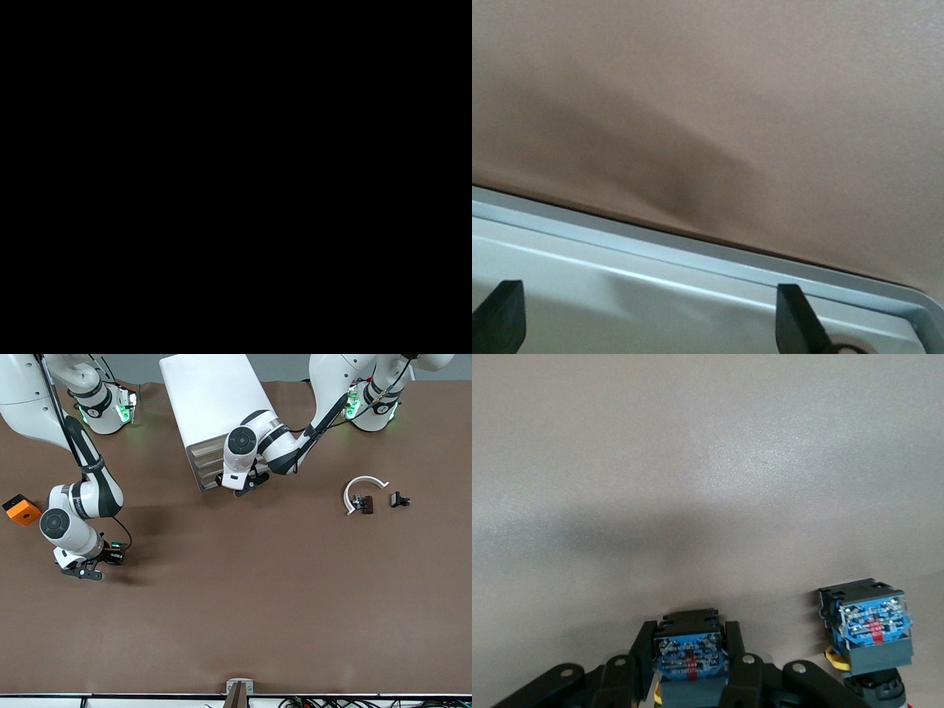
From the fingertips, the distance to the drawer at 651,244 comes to 28 mm.
